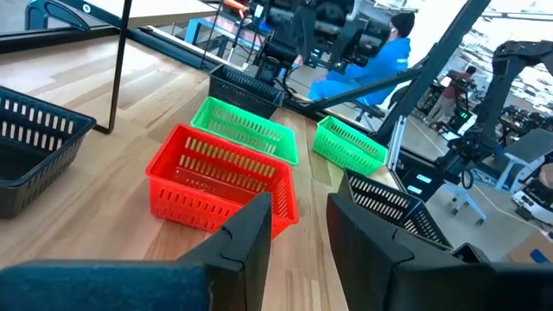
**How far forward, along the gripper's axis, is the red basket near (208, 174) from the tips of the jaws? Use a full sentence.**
Along the tool axis, the red basket near (208, 174) sits beyond the tool tip by 0.245 m.

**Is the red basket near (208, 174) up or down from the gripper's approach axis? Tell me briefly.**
Shift down.

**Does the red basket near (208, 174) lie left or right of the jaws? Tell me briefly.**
The red basket near (208, 174) lies to the gripper's left.

